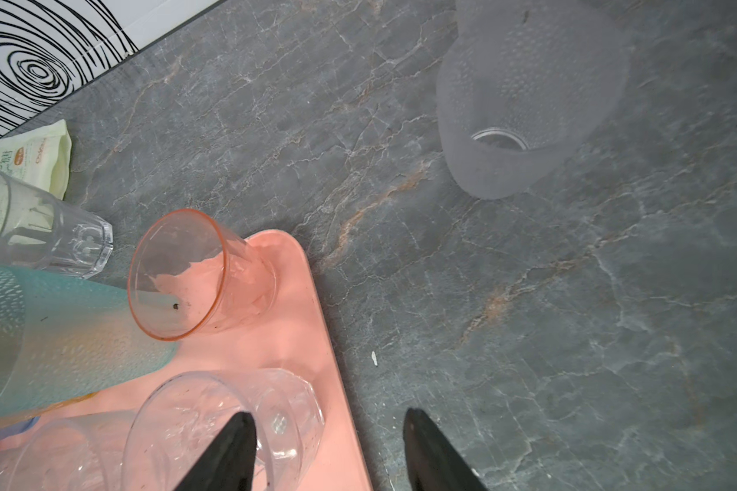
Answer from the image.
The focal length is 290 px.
Query: Does the TCP fall short of the salmon-pink tray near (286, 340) after 1.8 inches along its heading?
Result: Yes.
Query: Need the left-right offset of the dimpled frosted tumbler near (547, 46) wrt the fingertips. Round it.
Result: 4 inches to the right.
Query: lateral offset of the salmon-pink tray from the end effector's fingertips. Round it.
Result: 1 inch to the left.
Query: Tell me the distance from the viewpoint to the dimpled frosted tumbler near (547, 46). Round it.
Result: 6 inches.
Query: In the end effector frame, what up/down move lines me up with the dimpled frosted tumbler near (547, 46)? Round it.
Result: 4 inches up.
